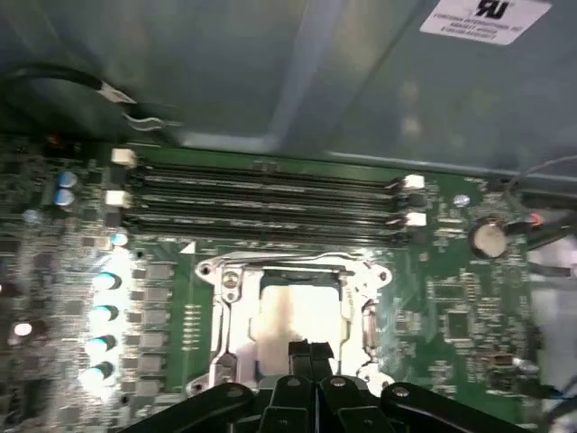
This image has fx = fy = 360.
the cpu at (293, 311) further than 0.087 m from cam
Write 1 for yes and 0 for no.
1
Can you tell if the spot at (389, 251) is more than 0.4 m away from the camera? Write 1 for yes and 0 for no.
0
Tell me if the spot at (392, 68) is farther away than the spot at (440, 363). Write 1 for yes and 0 for no.
0
What is the distance between the camera and the spot at (291, 105)? In m, please. No need to be exact.
Depth: 0.15 m.
quick q: the spot at (327, 278) under 0.46 m from the cam? Write 1 for yes and 0 for no.
1
Estimate the real-world distance between the spot at (392, 68) and the cpu at (293, 311). In m, please. No need to be exact.
Straight line: 0.12 m.
The spot at (440, 363) to the spot at (241, 214), how far? In m, please. No need to be exact.
0.14 m
